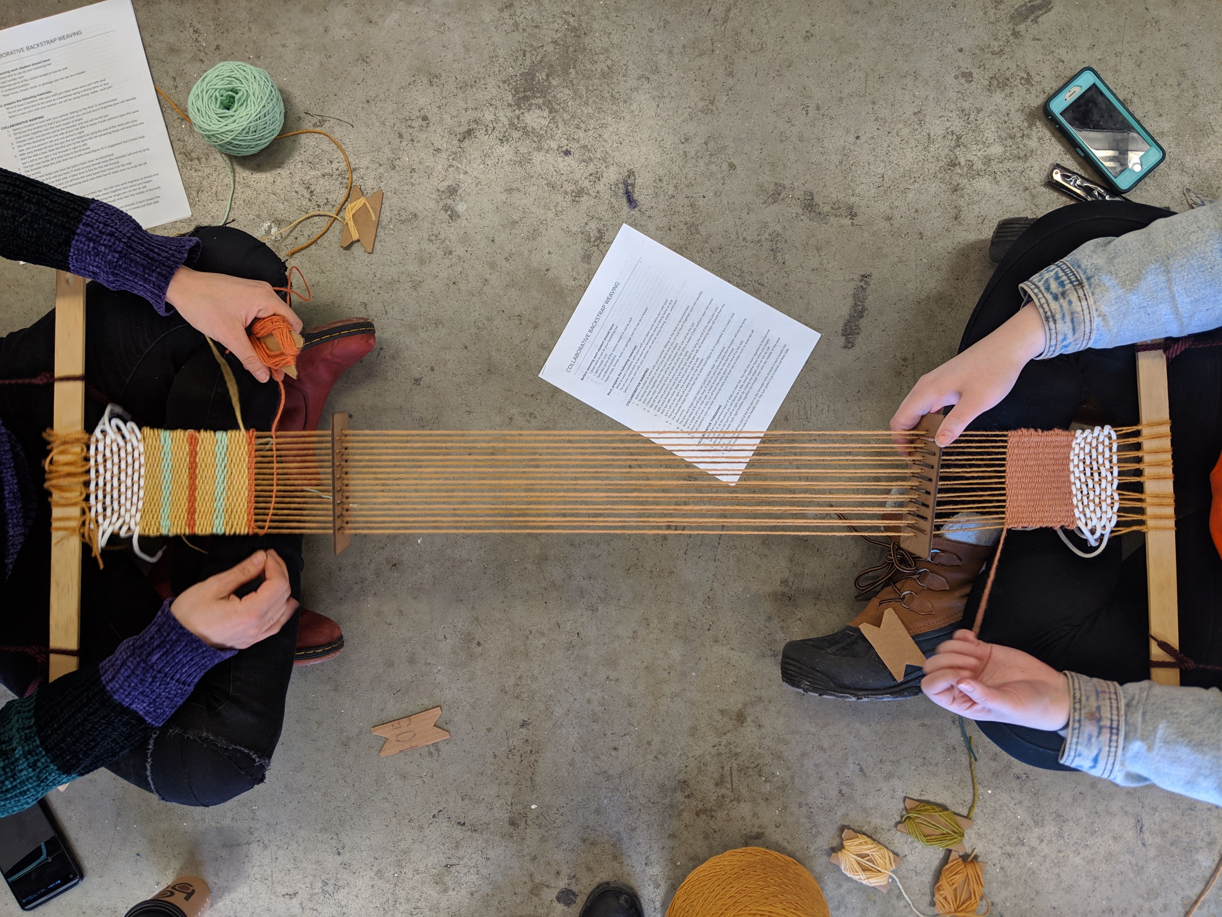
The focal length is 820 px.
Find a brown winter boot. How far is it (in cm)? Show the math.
Pixel: (915, 610)
Endpoints: (806, 691), (994, 547)
Size in pixels = √((994 - 806)² + (691 - 547)²) = 237 px
Actual size ≈ 27.5 cm
Distance from the camera = focal length × actual size / size in pixels = 820 × 27.5 / 237 = 95.1 cm
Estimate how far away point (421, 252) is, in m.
1.037
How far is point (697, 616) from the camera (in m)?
1.021
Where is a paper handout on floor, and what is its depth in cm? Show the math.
Pixel: (678, 355)
Endpoints: (581, 301), (779, 408)
Size in pixels = √((779 - 581)² + (408 - 301)²) = 225 px
Actual size ≈ 28.3 cm
Distance from the camera = focal length × actual size / size in pixels = 820 × 28.3 / 225 = 103.1 cm
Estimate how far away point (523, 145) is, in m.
1.041
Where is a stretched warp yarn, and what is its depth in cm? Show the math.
Pixel: (569, 481)
Endpoints: (48, 481), (1168, 472)
Size in pixels = √((1168 - 48)² + (481 - 472)²) = 1120 px
Actual size ≈ 125.9 cm
Distance from the camera = focal length × actual size / size in pixels = 820 × 125.9 / 1120 = 92.2 cm
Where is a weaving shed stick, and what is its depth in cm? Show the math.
Pixel: (66, 512)
Endpoints: (62, 674), (70, 274)
Size in pixels = √((70 - 62)² + (674 - 274)²) = 400 px
Actual size ≈ 40.2 cm
Distance from the camera = focal length × actual size / size in pixels = 820 × 40.2 / 400 = 82.4 cm
